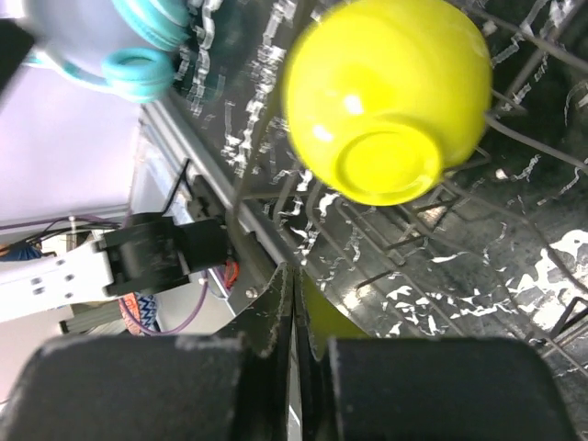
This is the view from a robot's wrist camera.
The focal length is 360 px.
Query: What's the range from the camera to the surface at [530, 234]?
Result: 22.1 centimetres
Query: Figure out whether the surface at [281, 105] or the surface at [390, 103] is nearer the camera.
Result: The surface at [390, 103]
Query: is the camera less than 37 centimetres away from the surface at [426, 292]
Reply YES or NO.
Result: YES
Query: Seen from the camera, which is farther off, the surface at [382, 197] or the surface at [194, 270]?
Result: The surface at [194, 270]
